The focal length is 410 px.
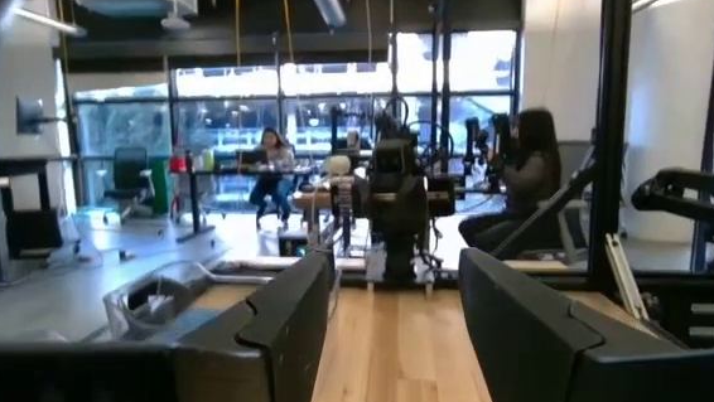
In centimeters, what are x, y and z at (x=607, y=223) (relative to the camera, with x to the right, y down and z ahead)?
(45.5, 4.1, 73.4)

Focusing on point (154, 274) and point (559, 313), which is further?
point (154, 274)

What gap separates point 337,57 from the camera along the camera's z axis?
4.668 meters

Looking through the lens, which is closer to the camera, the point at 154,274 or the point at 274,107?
the point at 154,274

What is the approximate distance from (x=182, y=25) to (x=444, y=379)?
17.482 feet

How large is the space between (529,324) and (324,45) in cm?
496.9

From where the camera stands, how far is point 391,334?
603 mm

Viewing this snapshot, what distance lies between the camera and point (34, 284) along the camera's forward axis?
323.3cm

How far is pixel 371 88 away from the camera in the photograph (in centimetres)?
446.3

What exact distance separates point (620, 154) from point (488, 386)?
77.9 cm

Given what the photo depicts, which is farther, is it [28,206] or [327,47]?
[327,47]

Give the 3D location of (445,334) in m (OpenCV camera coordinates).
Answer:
(0.131, 0.197, 0.601)

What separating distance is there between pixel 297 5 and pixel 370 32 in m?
0.920

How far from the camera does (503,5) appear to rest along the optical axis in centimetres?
435.6

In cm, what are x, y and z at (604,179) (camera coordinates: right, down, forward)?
(44.4, -3.9, 72.4)

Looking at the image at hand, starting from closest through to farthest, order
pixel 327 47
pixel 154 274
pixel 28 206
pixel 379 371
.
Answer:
pixel 379 371
pixel 154 274
pixel 28 206
pixel 327 47

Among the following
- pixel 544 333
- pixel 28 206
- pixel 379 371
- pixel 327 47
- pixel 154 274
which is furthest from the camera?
pixel 327 47

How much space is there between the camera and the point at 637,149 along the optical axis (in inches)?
141.81

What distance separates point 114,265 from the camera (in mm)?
3660

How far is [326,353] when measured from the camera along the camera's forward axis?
54.9cm

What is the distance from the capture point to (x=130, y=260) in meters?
3.735

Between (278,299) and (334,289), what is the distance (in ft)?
2.369

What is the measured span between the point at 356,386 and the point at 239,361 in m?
0.467
